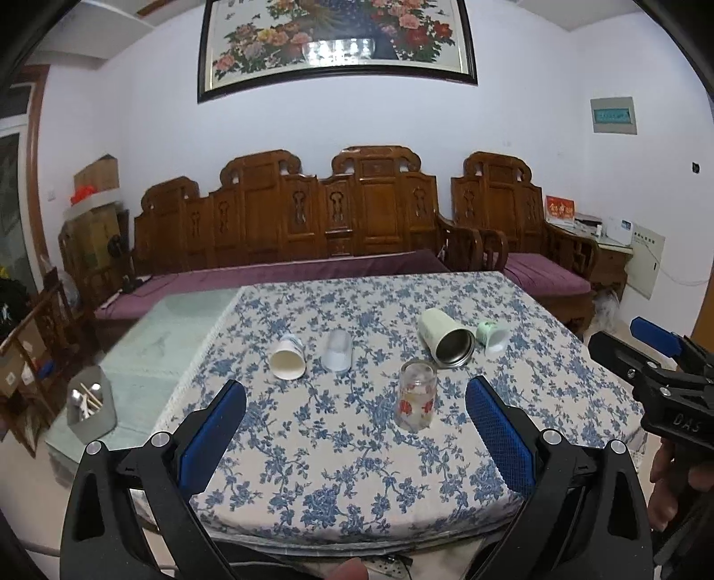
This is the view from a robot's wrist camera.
Operator: If a scanner swept across the photo starting from its left edge, which would it reach first, the white paper cup at pixel (288, 358) or the cream steel-lined tumbler?
Robot: the white paper cup
Operator: Which arrow key, right or left, moves a cursor on this image from the white paper cup at pixel (288, 358) toward the cream steel-lined tumbler?
Robot: right
